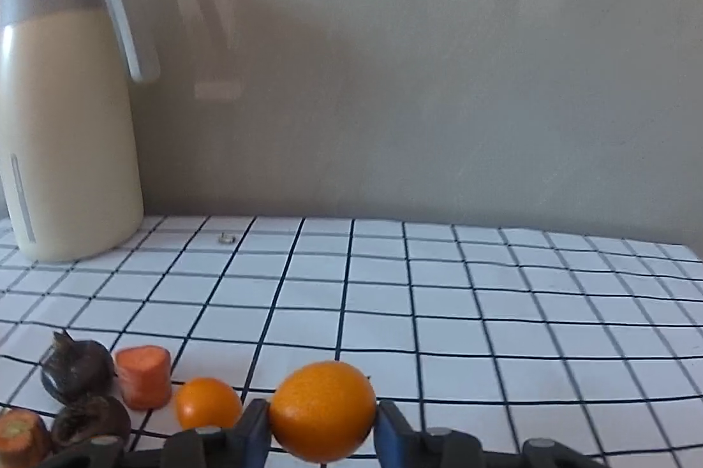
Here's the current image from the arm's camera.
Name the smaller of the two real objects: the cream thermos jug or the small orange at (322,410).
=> small orange
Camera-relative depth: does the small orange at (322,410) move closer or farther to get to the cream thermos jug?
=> farther
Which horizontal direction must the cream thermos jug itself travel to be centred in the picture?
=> right
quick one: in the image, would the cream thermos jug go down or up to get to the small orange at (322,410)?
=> down
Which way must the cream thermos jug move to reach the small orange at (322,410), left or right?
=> right
